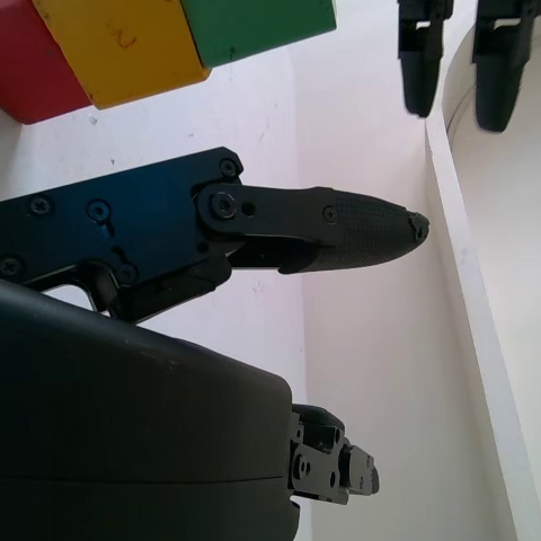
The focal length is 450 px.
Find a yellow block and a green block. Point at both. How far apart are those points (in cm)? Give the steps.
Yellow block: pixel (129, 50), depth: about 16.1 cm
Green block: pixel (231, 30), depth: about 15.5 cm
Offset in the image plane: about 3.8 cm
Depth offset = 16.1 - 15.5 = 0.6 cm
Total distance = sqrt(offset in the image plane^2 + depth offset^2) = sqrt(3.8^2 + 0.6^2) = 3.8 cm
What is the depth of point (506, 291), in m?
0.818
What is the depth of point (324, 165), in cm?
95.8
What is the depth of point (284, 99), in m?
0.826
